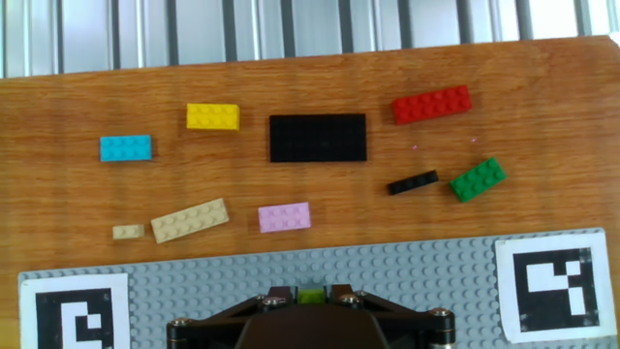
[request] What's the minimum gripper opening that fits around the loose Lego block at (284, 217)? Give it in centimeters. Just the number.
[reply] 1.6
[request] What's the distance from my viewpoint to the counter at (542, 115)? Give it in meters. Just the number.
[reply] 0.293
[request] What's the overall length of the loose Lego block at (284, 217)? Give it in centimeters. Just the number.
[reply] 3.3
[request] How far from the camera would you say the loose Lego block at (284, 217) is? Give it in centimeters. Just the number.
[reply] 28.2
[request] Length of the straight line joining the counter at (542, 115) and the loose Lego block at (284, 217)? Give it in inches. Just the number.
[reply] 7.3
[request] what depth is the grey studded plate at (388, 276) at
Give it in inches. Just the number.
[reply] 11.2
